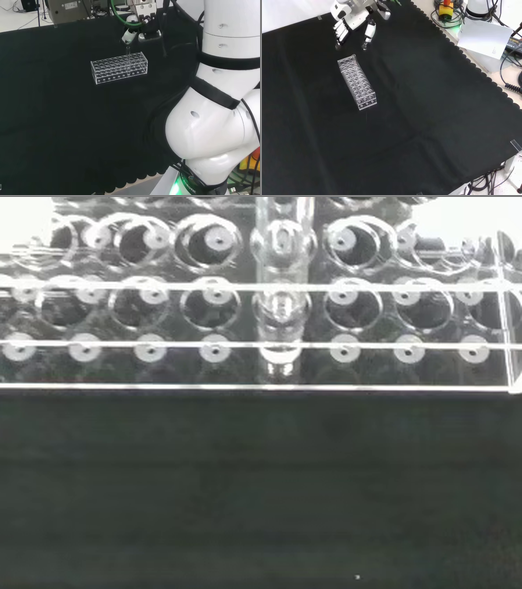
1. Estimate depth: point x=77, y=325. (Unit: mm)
283 mm
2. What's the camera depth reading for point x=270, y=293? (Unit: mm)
265 mm
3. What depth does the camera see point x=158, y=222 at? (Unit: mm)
268 mm
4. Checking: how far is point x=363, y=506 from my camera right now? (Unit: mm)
289 mm
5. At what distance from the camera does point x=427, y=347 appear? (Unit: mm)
284 mm
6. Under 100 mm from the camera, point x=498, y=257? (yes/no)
no
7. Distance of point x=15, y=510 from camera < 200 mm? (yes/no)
no
